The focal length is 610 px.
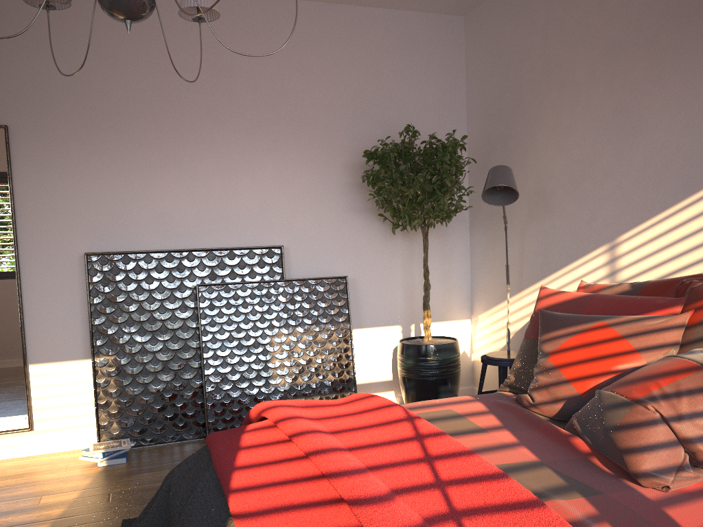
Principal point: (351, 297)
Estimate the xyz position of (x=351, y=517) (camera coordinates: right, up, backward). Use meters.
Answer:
(0.00, -0.54, -1.49)

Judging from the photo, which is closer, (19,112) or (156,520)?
(156,520)

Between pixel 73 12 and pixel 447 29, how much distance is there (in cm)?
257

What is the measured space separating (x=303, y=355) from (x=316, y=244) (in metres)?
0.80

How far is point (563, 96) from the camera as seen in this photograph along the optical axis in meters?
3.59

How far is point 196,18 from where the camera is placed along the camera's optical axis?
238 centimetres

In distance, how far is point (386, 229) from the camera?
14.7ft

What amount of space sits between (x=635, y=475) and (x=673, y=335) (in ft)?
2.87

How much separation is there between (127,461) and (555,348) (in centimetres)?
254

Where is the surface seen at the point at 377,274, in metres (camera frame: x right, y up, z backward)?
(0.19, 0.17, -4.47)

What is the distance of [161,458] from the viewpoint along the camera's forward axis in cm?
363

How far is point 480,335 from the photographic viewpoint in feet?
15.3

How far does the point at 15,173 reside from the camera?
366cm

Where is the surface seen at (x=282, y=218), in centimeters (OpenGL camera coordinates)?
(-48, 54, -422)

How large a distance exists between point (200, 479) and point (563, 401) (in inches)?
54.1

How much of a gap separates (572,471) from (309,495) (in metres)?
0.77

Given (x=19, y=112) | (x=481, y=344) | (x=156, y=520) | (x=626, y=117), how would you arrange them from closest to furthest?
1. (x=156, y=520)
2. (x=626, y=117)
3. (x=19, y=112)
4. (x=481, y=344)

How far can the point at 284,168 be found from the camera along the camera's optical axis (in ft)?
13.8

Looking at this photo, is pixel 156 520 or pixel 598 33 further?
pixel 598 33

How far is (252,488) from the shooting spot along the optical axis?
179 cm

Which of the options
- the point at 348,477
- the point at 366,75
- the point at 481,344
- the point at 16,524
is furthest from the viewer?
the point at 481,344

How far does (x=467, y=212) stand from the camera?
4.69 m

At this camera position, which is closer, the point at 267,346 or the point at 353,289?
the point at 267,346
